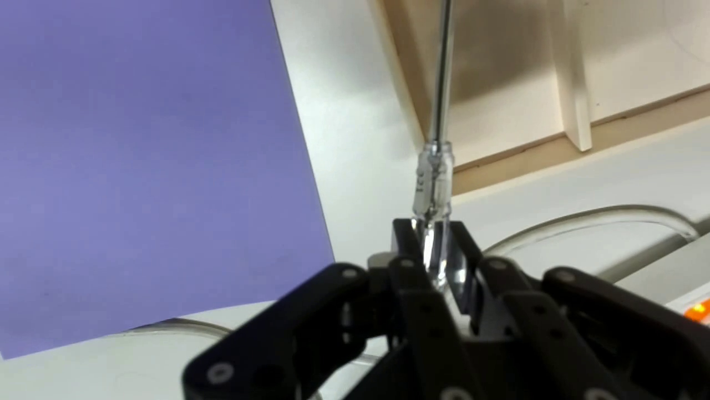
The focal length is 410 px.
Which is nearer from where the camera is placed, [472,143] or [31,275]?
[472,143]

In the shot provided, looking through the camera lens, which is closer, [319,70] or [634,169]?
[319,70]

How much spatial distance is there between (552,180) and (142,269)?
0.29 metres

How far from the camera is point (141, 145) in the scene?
0.25m

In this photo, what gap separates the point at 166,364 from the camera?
345mm

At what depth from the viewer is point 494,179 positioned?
247 millimetres

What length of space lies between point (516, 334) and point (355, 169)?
0.584ft

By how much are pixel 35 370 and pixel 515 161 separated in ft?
1.37

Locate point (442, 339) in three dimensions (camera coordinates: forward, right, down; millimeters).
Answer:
(87, 18, 29)

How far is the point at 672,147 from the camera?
256mm

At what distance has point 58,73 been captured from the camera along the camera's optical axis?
229 millimetres

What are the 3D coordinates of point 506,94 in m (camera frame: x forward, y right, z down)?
(0.234, 0.086, -0.062)

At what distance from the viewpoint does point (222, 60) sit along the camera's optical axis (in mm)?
227

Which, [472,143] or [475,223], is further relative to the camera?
[475,223]

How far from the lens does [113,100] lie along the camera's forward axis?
9.33 inches

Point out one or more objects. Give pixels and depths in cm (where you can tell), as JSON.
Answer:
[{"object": "clear handle", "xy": [434, 202]}, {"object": "metal shaft", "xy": [441, 84], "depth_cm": 16.5}]

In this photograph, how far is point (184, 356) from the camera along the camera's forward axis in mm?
341

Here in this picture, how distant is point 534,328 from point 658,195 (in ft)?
0.81
